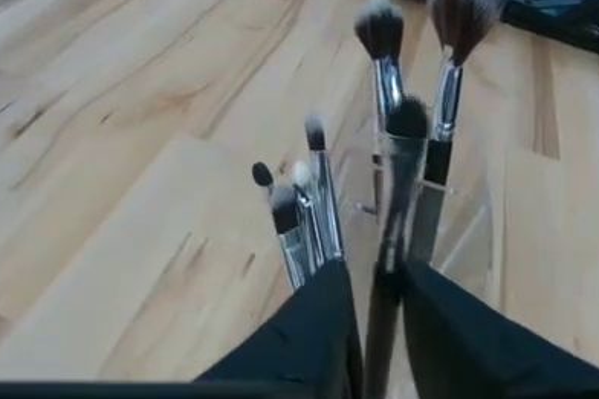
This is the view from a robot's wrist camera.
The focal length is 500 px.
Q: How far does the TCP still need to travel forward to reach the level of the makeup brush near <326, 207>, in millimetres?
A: 40 millimetres along the approach axis.
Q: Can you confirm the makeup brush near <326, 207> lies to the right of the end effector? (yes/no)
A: No
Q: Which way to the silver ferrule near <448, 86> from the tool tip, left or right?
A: Right, as far as I can tell.
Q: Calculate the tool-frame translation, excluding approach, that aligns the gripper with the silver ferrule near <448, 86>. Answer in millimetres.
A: Move the gripper 46 millimetres to the right and 24 millimetres up.
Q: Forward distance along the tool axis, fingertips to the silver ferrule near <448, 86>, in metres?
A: 0.150 metres along the approach axis.
